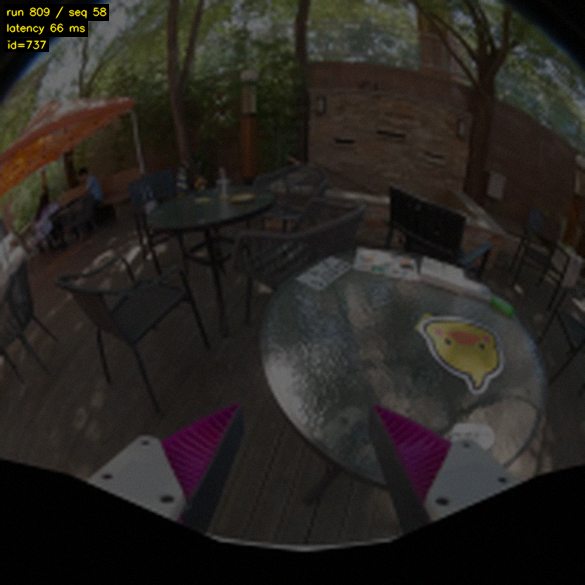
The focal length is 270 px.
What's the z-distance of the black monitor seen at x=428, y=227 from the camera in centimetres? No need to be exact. 120
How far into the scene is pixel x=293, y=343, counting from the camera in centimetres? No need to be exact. 56
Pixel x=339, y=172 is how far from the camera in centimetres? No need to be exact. 401
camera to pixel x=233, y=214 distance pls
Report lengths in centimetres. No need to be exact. 127
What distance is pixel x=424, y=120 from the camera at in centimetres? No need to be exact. 305
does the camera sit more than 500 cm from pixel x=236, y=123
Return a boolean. False
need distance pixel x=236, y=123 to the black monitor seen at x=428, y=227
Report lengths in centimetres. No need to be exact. 355
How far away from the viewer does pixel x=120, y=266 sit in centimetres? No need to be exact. 238
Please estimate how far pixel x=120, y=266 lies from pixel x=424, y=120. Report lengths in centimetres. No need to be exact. 453
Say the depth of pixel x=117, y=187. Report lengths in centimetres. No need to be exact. 365
